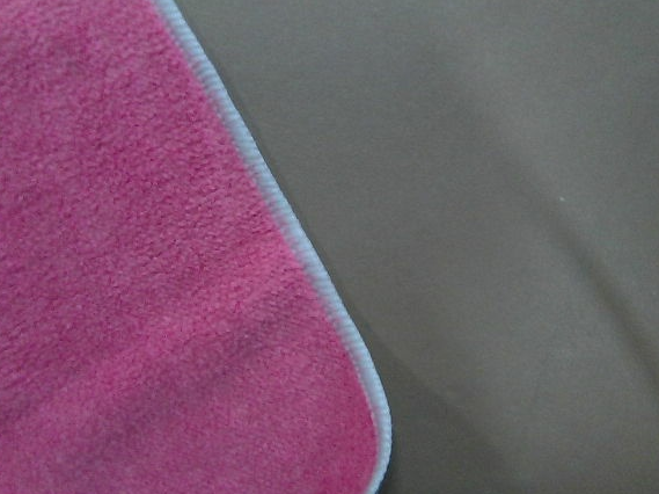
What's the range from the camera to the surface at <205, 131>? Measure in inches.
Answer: 6.8 in
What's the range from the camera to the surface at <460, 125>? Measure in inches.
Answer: 6.7 in
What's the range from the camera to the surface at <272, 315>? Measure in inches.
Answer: 6.8 in
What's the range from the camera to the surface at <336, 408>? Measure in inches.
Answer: 6.9 in
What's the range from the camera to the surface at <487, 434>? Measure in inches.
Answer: 6.9 in
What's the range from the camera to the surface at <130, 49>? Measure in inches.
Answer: 6.7 in
